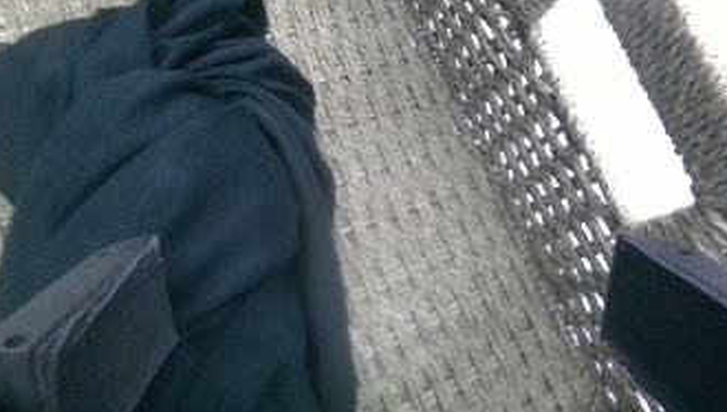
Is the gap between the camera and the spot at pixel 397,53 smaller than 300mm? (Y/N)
Y.
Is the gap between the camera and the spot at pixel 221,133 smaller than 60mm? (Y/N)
N.
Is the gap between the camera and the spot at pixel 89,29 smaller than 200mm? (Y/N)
Y.
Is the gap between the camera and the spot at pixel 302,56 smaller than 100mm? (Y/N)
N.
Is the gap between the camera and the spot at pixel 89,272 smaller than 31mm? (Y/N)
N.
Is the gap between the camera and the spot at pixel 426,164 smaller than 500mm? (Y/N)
Y.
